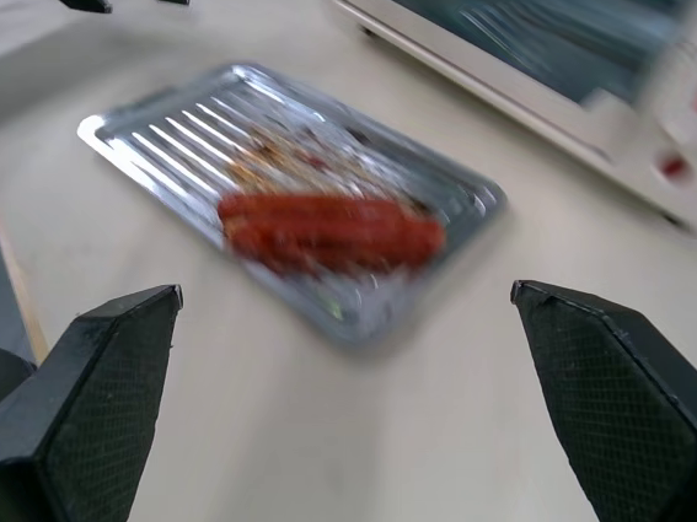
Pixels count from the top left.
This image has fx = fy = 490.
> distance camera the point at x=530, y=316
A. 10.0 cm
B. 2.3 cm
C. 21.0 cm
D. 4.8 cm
A
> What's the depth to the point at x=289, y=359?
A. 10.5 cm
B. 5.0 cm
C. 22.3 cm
C
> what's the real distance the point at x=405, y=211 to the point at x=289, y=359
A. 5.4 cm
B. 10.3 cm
B
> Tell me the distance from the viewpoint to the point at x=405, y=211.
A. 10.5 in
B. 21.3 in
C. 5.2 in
A
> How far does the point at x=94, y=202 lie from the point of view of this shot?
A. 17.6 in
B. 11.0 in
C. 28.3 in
B
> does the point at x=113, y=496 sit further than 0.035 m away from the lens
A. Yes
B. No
A
